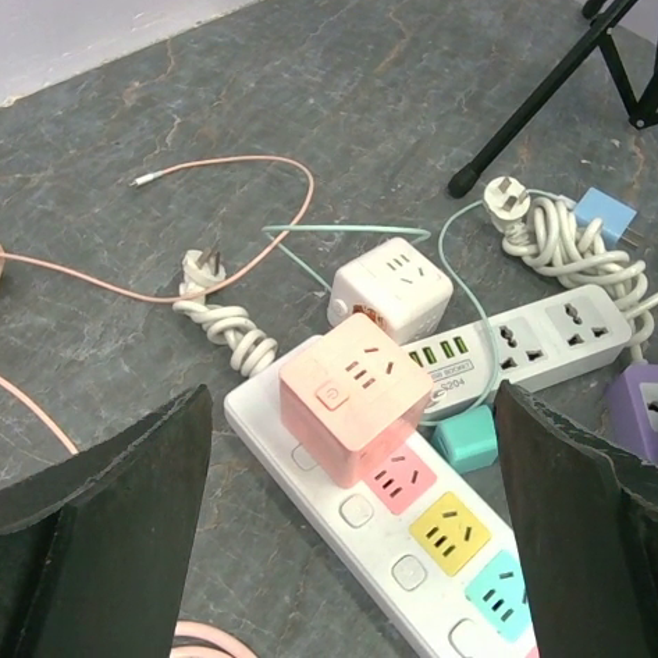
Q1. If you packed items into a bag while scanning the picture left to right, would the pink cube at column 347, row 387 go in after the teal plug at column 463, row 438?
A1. No.

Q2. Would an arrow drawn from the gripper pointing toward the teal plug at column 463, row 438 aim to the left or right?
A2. Right.

